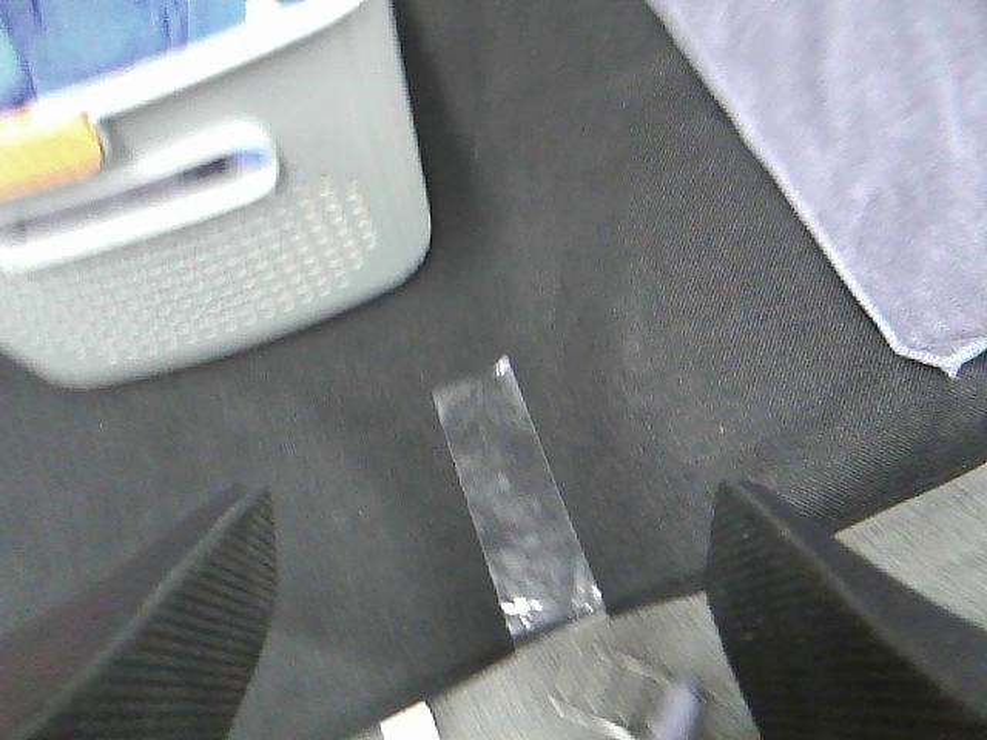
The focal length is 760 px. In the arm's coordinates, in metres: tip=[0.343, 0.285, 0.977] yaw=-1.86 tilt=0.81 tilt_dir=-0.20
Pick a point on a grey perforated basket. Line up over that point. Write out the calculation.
Grey perforated basket: at (255, 204)
Spot straight below the gripper: (522, 643)
Gap right in the picture ≈ -0.109 m
Gap up in the picture ≈ 0.165 m
Picture right, in the arm's axes = (cos(yaw), sin(yaw)) = (cos(-1.86), sin(-1.86)) = (-0.285, -0.958)
Picture up, in the arm's axes = (-sin(yaw), cos(yaw)) = (0.958, -0.285)
Move = gap right · picture right + gap up · picture up = -0.109 · (-0.285, -0.958) + 0.165 · (0.958, -0.285) = (0.189, 0.057) m
Target = tip + move = (0.343, 0.285) + (0.189, 0.057) = (0.532, 0.342) m
Length of the move = √(0.189² + 0.057²) = 0.197 m
Lined up already (within 0.02 m)? 0.197 ≥ 0.02, so no
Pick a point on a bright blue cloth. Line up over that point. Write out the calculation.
Bright blue cloth: at (56, 42)
Spot straight below the gripper: (522, 643)
Gap right in the picture ≈ -0.246 m
Gap up in the picture ≈ 0.294 m
Picture right, in the arm's axes = (cos(yaw), sin(yaw)) = (cos(-1.86), sin(-1.86)) = (-0.285, -0.958)
Picture up, in the arm's axes = (-sin(yaw), cos(yaw)) = (0.958, -0.285)
Move = gap right · picture right + gap up · picture up = -0.246 · (-0.285, -0.958) + 0.294 · (0.958, -0.285) = (0.352, 0.152) m
Target = tip + move = (0.343, 0.285) + (0.352, 0.152) = (0.695, 0.437) m
Length of the move = √(0.352² + 0.152²) = 0.383 m
Lined up already (within 0.02 m)? 0.383 ≥ 0.02, so no
